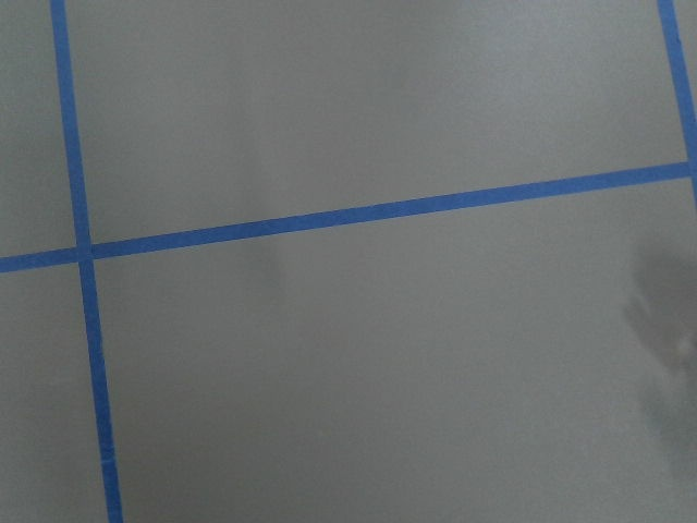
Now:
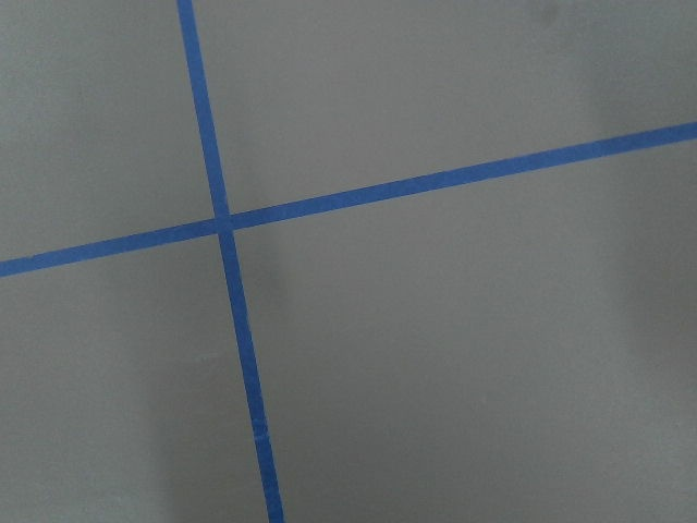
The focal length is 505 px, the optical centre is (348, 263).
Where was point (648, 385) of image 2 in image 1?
[471, 427]
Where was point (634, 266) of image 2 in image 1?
[463, 315]
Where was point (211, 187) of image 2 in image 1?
[75, 218]
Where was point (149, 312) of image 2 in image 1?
[8, 334]
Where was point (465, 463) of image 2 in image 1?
[299, 494]
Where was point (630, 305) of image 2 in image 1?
[457, 351]
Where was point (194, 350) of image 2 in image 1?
[48, 373]
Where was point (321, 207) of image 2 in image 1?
[178, 243]
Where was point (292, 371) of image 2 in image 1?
[141, 398]
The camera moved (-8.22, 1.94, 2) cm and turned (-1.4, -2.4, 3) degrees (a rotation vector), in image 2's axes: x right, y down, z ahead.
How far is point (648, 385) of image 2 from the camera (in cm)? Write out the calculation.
In image 1: (471, 427)
Lens distortion: small
With the camera's turn undone = (471, 427) rotated by (1.4, 2.4, -3) degrees = (501, 408)
Disparity in x = 501 - 648 = -147 px
Pixels from centre = 501 - 348 = 153 px
Depth = (focal length * move right - pixels from centre * move ahead) / disparity = (505 * (-8.22) - 153 * 2) / (-147) = (-4151.1 - 306) / (-147) = -4457.1 / (-147) = 30.3 cm
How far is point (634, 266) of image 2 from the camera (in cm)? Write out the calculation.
In image 1: (463, 315)
Lens distortion: small
With the camera's turn undone = (463, 315) rotated by (1.4, 2.4, -3) degrees = (487, 296)
Disparity in x = 487 - 634 = -147 px
Pixels from centre = 487 - 348 = 139 px
Depth = (focal length * move right - pixels from centre * move ahead) / disparity = (505 * (-8.22) - 139 * 2) / (-147) = (-4151.1 - 278) / (-147) = -4429.1 / (-147) = 30.1 cm
